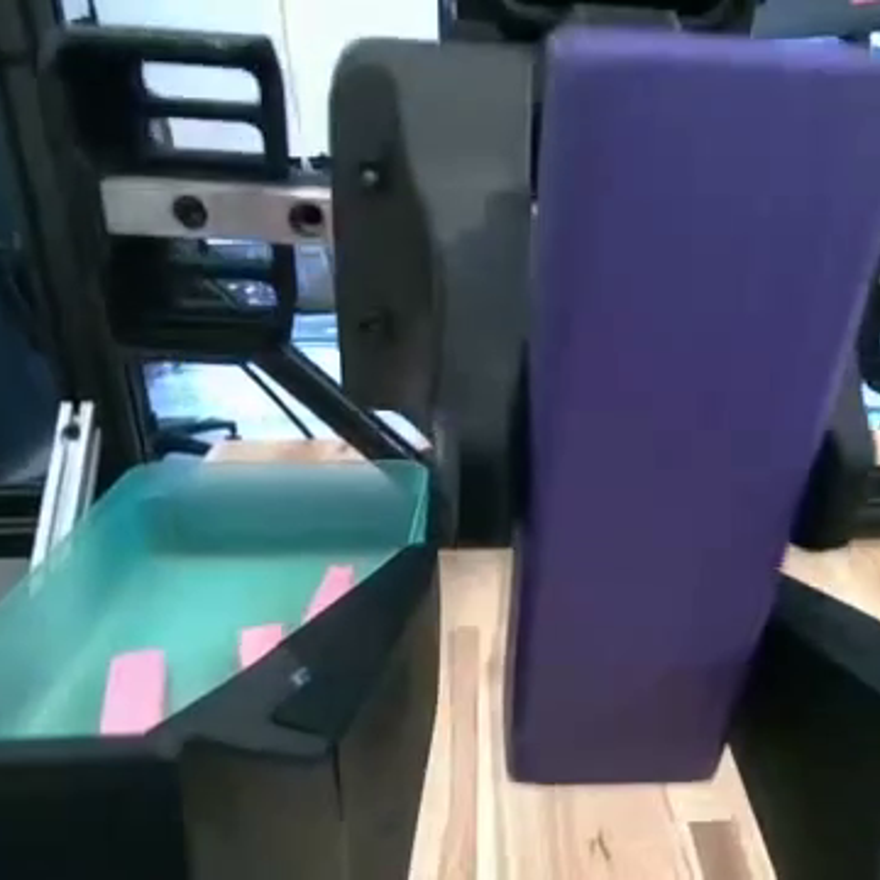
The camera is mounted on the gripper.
Query: Which of the purple block seen at (727, 145) or the pink block seen at (140, 680) would a ball rolled straight from the camera at constant speed hit first, if aimed at each in turn?
Result: The purple block.
Query: To widen the gap between the pink block seen at (140, 680) and the purple block seen at (727, 145) by moving only the pink block seen at (140, 680), should it be shoved right or left in the image?
Result: Left.
Query: If the purple block seen at (727, 145) should be pushed toward the pink block seen at (140, 680), do the fingers go on its right or left side in the camera image?
Result: Right.
Query: Flicking between left and right images of a stereo camera here, which would appear to jump more: the pink block seen at (140, 680) or the purple block seen at (727, 145)?
Result: The purple block.
